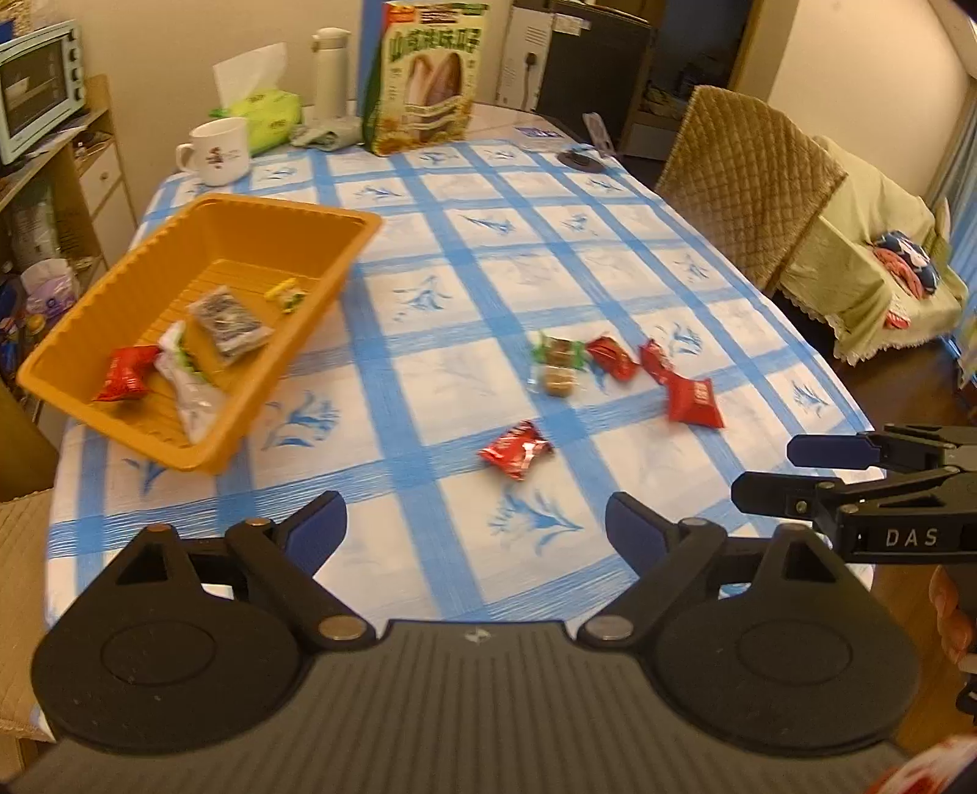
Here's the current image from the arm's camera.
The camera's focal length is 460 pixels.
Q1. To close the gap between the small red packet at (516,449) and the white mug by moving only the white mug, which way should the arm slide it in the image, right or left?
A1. right

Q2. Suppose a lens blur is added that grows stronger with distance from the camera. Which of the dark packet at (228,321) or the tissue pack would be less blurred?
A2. the dark packet

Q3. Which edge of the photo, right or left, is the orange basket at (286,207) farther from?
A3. right

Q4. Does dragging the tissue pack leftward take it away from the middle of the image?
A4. yes

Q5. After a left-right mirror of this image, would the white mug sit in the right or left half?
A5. right

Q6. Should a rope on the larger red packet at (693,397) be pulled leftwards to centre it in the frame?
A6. yes

